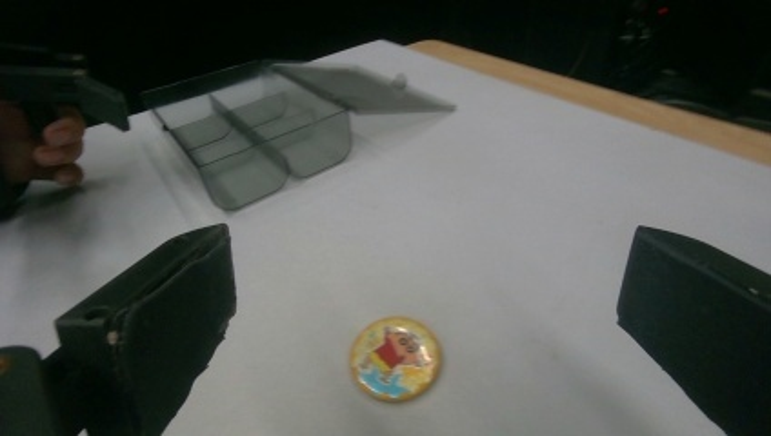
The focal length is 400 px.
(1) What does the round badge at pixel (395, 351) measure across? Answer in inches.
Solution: Around 1.7 in across.
